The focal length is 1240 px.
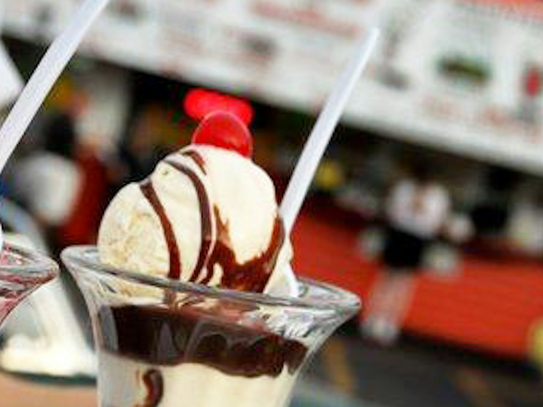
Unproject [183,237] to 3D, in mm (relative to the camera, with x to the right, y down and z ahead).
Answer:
(-78, 30, 1098)

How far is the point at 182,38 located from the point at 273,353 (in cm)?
1294

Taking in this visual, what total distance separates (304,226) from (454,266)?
1.61m

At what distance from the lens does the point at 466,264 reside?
42.3 feet

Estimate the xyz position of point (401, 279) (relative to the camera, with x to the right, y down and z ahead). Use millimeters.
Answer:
(1283, 752, 12307)

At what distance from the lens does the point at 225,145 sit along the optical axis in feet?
3.81

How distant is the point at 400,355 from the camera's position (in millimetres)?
11549

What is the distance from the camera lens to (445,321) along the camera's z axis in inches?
505

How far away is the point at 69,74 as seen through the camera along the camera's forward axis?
15.0 m

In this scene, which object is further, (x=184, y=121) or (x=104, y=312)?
(x=184, y=121)

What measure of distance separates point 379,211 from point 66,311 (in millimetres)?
10107

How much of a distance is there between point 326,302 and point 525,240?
14436 mm

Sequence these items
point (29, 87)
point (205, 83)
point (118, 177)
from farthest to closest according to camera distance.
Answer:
point (205, 83), point (118, 177), point (29, 87)

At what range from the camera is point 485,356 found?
42.0 ft

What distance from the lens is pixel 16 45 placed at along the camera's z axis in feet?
54.4

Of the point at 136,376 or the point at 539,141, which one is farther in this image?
the point at 539,141

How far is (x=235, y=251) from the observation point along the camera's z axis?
1.11 meters

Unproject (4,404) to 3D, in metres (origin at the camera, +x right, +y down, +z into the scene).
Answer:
(-0.32, 0.24, 1.48)

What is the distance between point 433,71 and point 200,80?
8.52ft

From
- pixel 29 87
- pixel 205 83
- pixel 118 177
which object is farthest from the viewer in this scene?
pixel 205 83

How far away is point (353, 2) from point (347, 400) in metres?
9.89

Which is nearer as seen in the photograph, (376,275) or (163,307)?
(163,307)

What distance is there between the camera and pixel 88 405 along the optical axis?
1512mm
